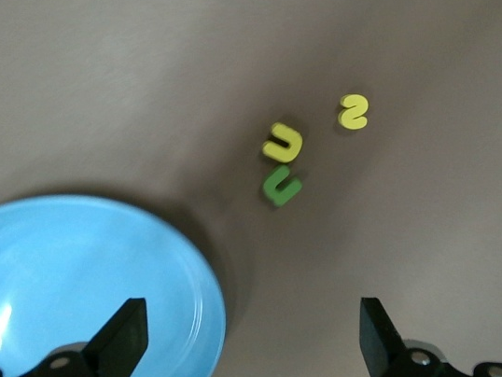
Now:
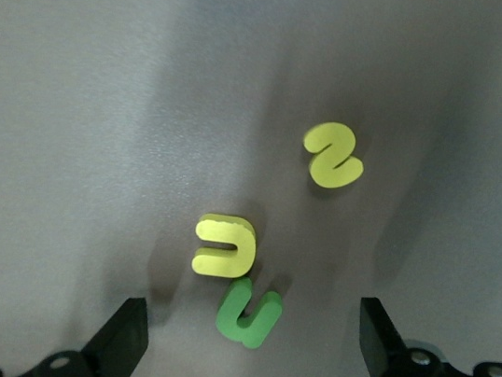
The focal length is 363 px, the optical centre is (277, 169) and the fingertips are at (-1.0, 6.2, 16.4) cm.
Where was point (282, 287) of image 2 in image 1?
[302, 176]
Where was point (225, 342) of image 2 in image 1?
[262, 200]
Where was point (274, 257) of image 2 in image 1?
[304, 158]
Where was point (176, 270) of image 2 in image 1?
[249, 149]
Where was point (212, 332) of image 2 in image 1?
[256, 191]
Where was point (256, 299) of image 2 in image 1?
[289, 178]
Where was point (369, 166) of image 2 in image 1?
[370, 123]
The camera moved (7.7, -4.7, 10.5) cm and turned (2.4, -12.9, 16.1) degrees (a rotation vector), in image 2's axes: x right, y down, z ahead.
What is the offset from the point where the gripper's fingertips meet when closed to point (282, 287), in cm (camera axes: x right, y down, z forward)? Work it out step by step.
In image 1: (302, 176)
Lens distortion: small
With the camera's turn undone = (302, 176) rotated by (-2.4, 12.9, -16.1) degrees = (389, 172)
Disparity in y = 172 − 287 = -115 px
Pixels from centre = 172 − 169 = 3 px
Depth = (focal length × move down − pixels from centre × move ahead) ÷ disparity = (363 × (-4.7) − 3 × 10.5) ÷ (-115) = (-1706.1 − 31.5) ÷ (-115) = -1737.6 ÷ (-115) = 15.1 cm
Right of the camera = (x − centre x) × depth ÷ focal length = (282 − 277) × 15.1 ÷ 363 = 0.2 cm
Down from the camera = (y − centre y) × depth ÷ focal length = (287 − 169) × 15.1 ÷ 363 = 4.9 cm
From the fingertips = (right, down, depth) − fingertips = (0.2, 4.9, 15.1) − (-1.0, 6.2, 16.4) = (1.2, -1.3, -1.3) cm
If I closed now, would that point be between the fingertips? maybe
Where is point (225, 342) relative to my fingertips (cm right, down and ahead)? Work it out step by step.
In image 1: (262, 200)
Lens distortion: small
With the camera's turn undone = (262, 200) rotated by (-2.4, 12.9, -16.1) degrees = (355, 207)
Disparity in y = 207 − 342 = -135 px
Pixels from centre = 207 − 169 = 38 px
Depth = (focal length × move down − pixels from centre × move ahead) ÷ disparity = (363 × (-4.7) − 38 × 10.5) ÷ (-135) = (-1706.1 − 399) ÷ (-135) = -2105.1 ÷ (-135) = 15.6 cm
Right of the camera = (x − centre x) × depth ÷ focal length = (225 − 277) × 15.6 ÷ 363 = -2.2 cm
Down from the camera = (y − centre y) × depth ÷ focal length = (342 − 169) × 15.6 ÷ 363 = 7.4 cm
From the fingertips = (right, down, depth) − fingertips = (-2.2, 7.4, 15.6) − (-1.0, 6.2, 16.4) = (-1.2, 1.2, -0.8) cm
If I closed now, would that point be between the fingertips? maybe
